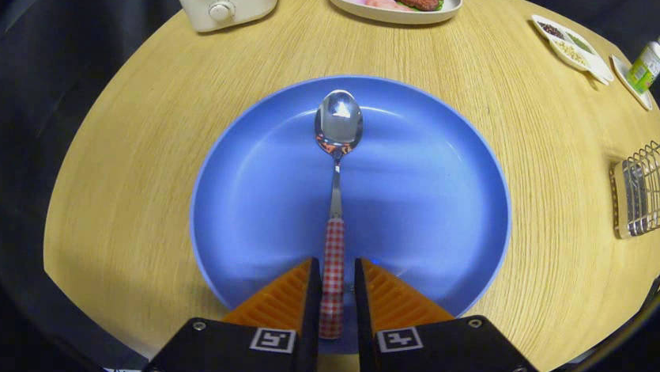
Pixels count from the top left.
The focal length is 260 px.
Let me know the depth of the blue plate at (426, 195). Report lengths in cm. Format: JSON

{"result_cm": 16.8}

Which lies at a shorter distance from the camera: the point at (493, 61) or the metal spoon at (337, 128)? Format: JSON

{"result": "metal spoon at (337, 128)"}

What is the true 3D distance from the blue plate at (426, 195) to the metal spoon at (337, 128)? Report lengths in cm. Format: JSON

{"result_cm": 8.2}

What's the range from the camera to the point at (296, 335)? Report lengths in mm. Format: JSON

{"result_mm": 75}

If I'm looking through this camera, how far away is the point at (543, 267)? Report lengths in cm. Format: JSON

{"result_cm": 14.4}

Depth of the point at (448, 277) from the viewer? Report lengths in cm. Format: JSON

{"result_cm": 14.3}

